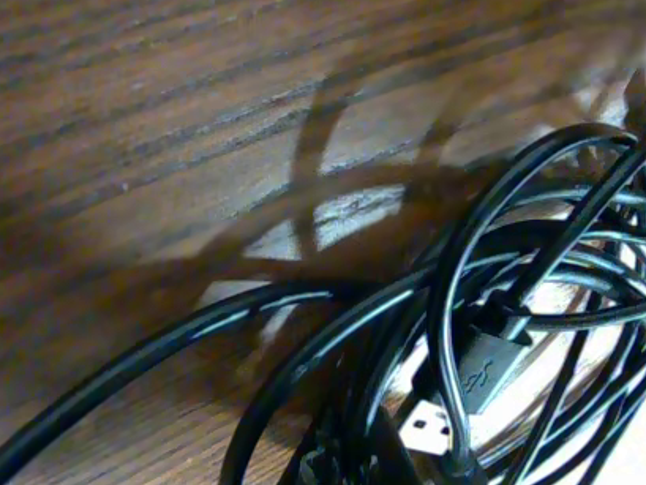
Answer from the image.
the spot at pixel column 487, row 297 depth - 88 mm.
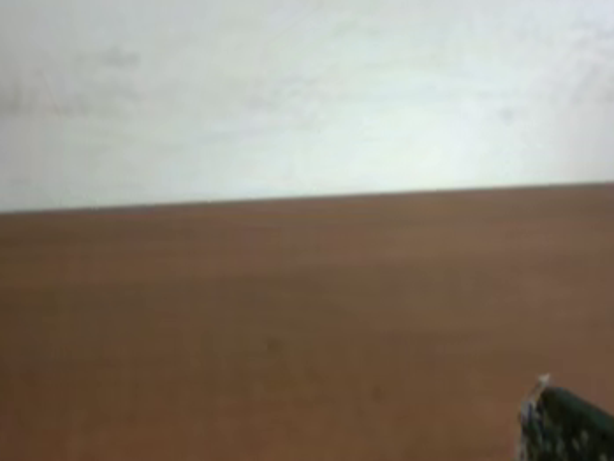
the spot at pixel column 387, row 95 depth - 655 mm.
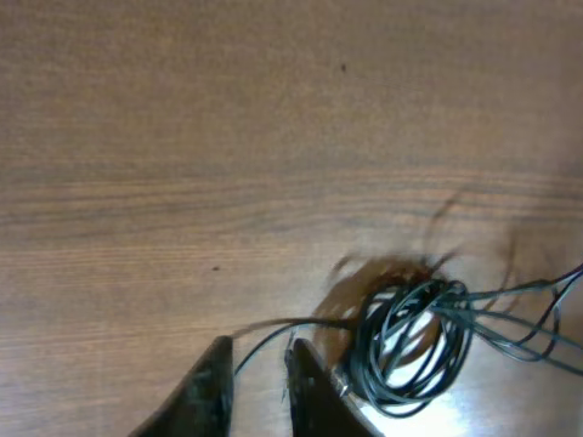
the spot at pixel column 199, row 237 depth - 244 mm.
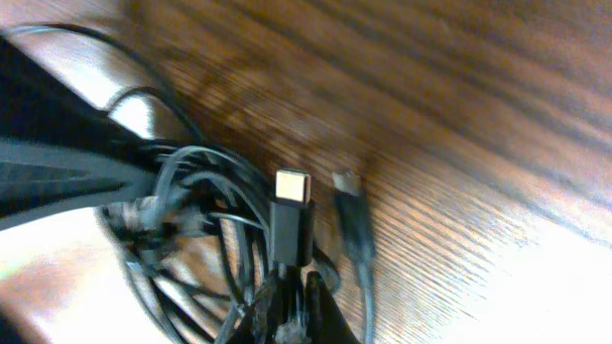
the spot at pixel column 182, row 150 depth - 114 mm.
